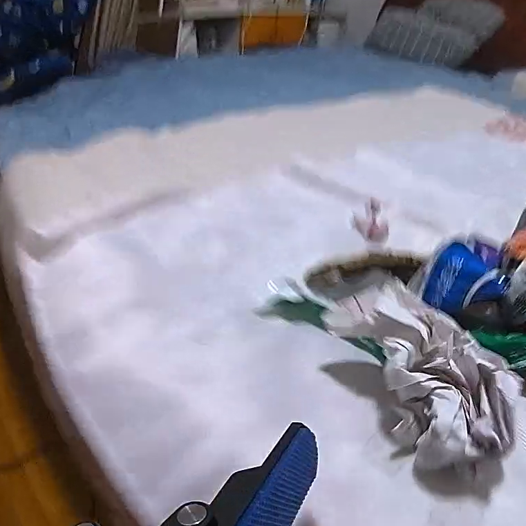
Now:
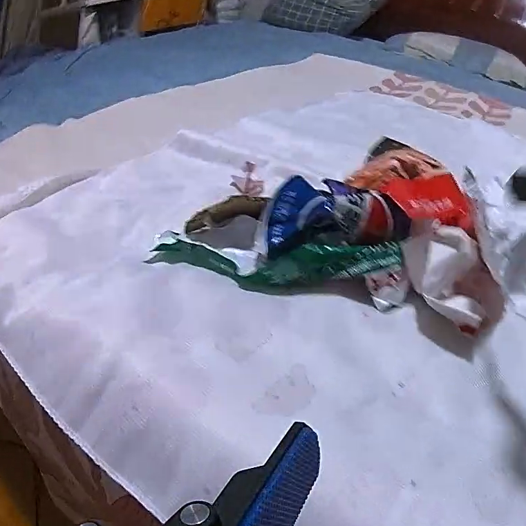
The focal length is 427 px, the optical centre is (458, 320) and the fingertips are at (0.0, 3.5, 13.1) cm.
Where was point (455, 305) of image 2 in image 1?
out of view
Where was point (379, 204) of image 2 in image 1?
out of view
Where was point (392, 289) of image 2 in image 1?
out of view
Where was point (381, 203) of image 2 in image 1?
out of view
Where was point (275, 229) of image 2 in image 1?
[432, 302]
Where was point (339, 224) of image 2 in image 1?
[505, 305]
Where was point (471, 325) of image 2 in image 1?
out of view
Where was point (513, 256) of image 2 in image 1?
out of view
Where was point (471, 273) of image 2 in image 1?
out of view
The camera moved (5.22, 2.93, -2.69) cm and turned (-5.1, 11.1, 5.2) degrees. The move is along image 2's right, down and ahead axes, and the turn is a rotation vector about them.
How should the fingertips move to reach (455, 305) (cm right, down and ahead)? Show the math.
Match in image 1: out of view, so can't triangulate
Depth ≈ 24.8 cm
Right of the camera = (x - centre x) · depth / focal length = (455 - 458) · 24.8 / 427 = -0.2 cm
Down from the camera = (y - centre y) · depth / focal length = (305 - 320) · 24.8 / 427 = -0.9 cm
From the fingertips = (right, down, depth) - fingertips = (-0.2, -0.9, 24.8) - (0.0, 3.5, 13.1) = (-0.2, -4.4, 11.7) cm
Is that point where the fingertips would close? no
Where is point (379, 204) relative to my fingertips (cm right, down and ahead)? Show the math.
Match in image 1: out of view, so can't triangulate
Depth ≈ 24.6 cm
Right of the camera ≈ -4.7 cm
Down from the camera ≈ -7.0 cm
From the fingertips = (right, down, depth) - fingertips = (-4.7, -7.0, 24.6) - (0.0, 3.5, 13.1) = (-4.7, -10.5, 11.5) cm
Is that point where the fingertips would close? no
